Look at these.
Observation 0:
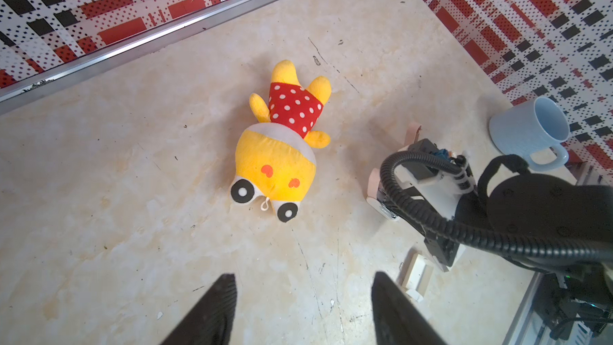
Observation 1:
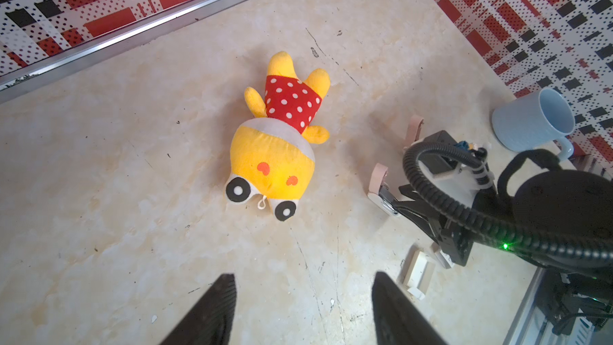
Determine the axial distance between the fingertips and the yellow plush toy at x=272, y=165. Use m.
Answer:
approx. 0.180m
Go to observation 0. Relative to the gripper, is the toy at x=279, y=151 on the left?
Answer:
yes
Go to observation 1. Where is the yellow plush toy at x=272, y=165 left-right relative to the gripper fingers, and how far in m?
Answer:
left: 0.034m
